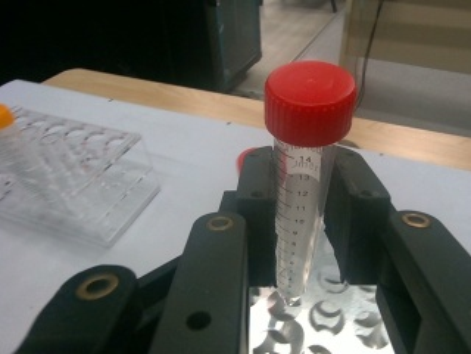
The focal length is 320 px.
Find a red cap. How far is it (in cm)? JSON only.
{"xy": [309, 92], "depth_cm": 5.9}
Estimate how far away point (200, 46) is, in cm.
144.7
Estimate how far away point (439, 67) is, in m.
1.364
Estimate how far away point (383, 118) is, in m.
1.711
